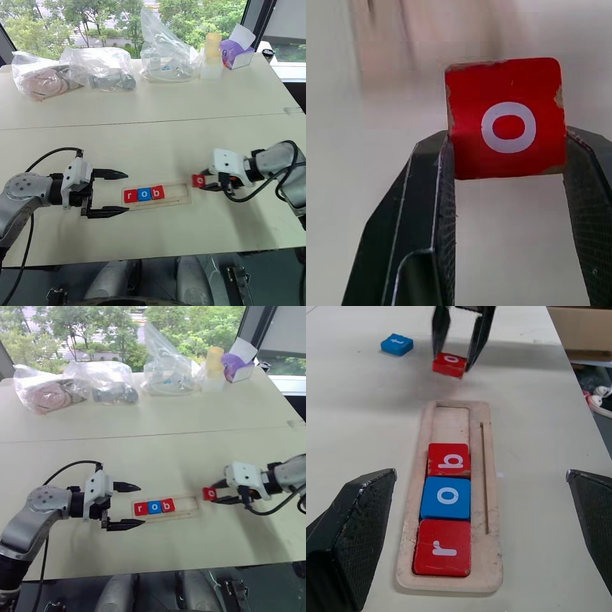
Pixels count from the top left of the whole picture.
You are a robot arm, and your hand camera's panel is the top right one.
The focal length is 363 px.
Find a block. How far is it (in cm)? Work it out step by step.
Location: (505, 119)
Edges: (449, 124), (563, 113)
Size in pixels = √((563 − 449)² + (124 − 113)²) = 115 px
Real size ≈ 3.0 cm
Depth = focal length × real size / size in pixels = 363 × 3.0 / 115 = 9.5 cm
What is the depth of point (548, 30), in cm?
14.1
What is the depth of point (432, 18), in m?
0.14
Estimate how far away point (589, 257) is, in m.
0.08
